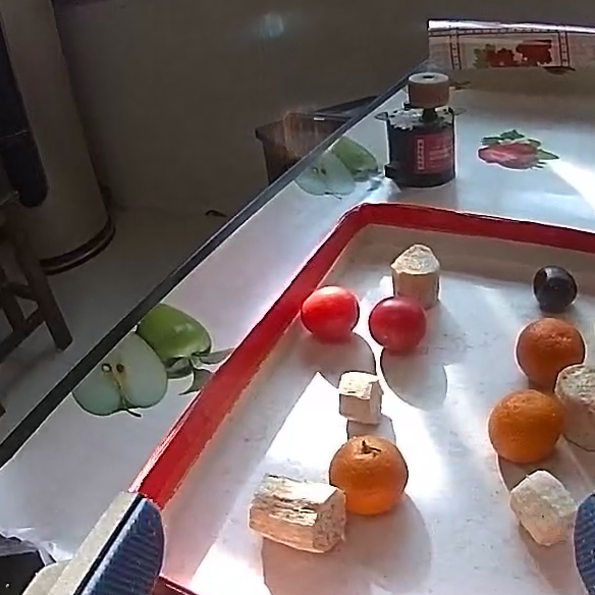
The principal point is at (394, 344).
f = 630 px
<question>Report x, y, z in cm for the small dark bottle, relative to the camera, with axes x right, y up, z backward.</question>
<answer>(4.7, 16.5, -49.6)</answer>
